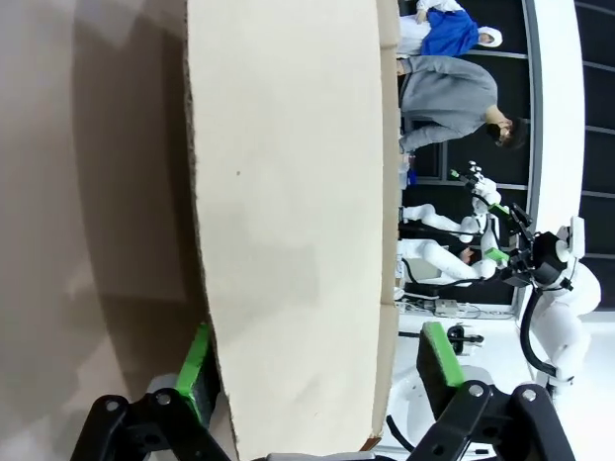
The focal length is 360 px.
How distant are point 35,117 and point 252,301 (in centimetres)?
10.4

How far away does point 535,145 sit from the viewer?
3750 millimetres

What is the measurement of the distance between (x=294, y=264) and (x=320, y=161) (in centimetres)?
4.4

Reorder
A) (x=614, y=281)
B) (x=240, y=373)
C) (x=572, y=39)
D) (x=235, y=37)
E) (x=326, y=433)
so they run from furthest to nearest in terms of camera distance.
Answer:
1. (x=614, y=281)
2. (x=572, y=39)
3. (x=326, y=433)
4. (x=240, y=373)
5. (x=235, y=37)

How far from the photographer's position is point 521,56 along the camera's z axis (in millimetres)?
3470

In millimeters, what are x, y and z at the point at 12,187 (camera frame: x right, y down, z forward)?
(-99, -15, 91)

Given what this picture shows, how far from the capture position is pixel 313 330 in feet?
0.52

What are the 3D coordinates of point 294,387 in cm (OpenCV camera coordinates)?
(-0.6, 7.1, 15.2)

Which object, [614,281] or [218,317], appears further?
[614,281]

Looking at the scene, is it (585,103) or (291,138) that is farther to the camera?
(585,103)

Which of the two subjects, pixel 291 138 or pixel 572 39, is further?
pixel 572 39

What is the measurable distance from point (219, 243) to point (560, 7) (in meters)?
5.09

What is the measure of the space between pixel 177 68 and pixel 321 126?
9.0 centimetres

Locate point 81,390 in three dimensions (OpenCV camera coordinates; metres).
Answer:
(-0.095, 0.067, 0.119)

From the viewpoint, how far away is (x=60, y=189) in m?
0.11

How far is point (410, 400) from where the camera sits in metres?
0.82

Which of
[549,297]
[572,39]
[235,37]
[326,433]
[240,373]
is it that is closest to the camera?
[235,37]

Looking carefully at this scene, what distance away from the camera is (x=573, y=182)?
366.2cm

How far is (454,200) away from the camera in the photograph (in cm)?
449.9

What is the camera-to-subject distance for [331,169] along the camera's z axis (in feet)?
0.51

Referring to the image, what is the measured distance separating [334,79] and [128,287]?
133mm

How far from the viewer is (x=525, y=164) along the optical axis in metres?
3.93

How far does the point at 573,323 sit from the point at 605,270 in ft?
16.50
